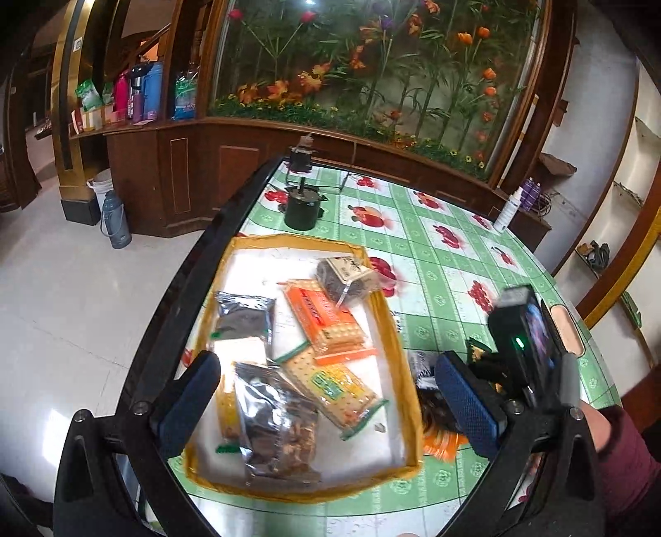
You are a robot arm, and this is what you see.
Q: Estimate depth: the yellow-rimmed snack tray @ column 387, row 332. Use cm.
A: 26.8 centimetres
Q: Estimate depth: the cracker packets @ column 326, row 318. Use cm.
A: 26.0 centimetres
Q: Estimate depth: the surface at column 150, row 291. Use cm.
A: 109.1 centimetres
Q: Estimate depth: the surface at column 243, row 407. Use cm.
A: 16.5 centimetres
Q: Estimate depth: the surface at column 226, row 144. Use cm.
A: 117.2 centimetres
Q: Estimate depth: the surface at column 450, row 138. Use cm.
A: 123.0 centimetres
